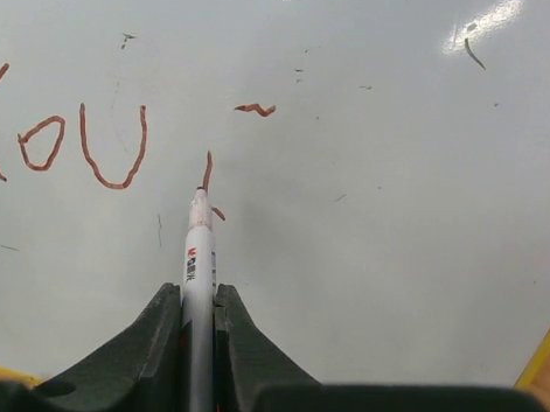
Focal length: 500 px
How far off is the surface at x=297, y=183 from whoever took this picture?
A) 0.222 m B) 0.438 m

A) 0.222 m

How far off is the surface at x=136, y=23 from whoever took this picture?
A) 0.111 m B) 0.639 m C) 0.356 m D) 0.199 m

D) 0.199 m

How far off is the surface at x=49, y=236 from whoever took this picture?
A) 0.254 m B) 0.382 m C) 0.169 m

A) 0.254 m

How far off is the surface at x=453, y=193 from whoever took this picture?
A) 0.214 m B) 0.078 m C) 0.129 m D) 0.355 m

A) 0.214 m

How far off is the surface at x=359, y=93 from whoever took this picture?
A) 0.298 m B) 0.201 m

B) 0.201 m

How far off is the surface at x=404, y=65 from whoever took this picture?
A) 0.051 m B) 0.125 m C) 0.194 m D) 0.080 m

C) 0.194 m

